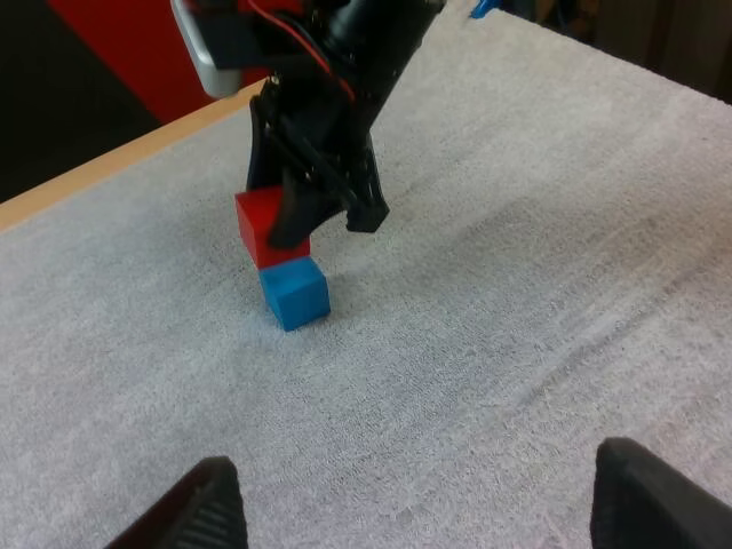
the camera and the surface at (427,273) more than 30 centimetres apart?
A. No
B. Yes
B.
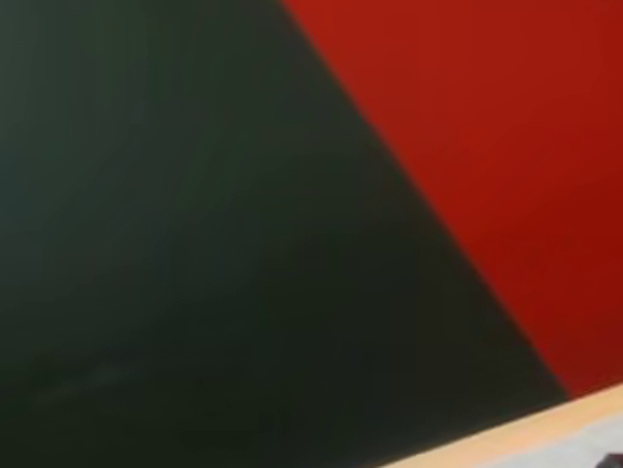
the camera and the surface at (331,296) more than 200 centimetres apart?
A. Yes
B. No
B.
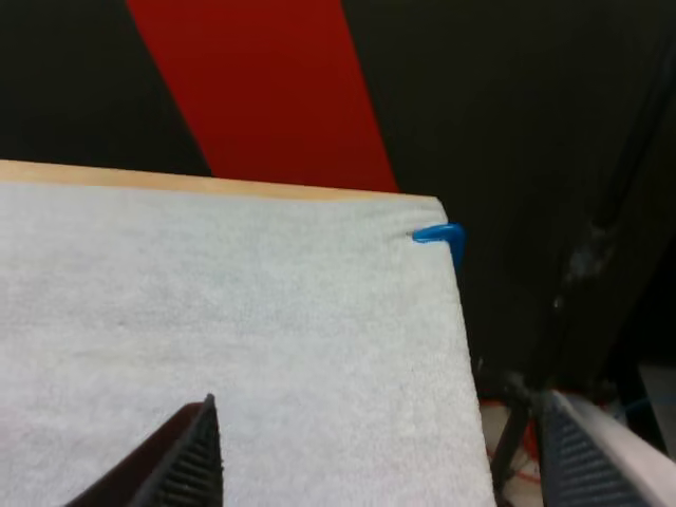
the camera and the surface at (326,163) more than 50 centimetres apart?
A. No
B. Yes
B.
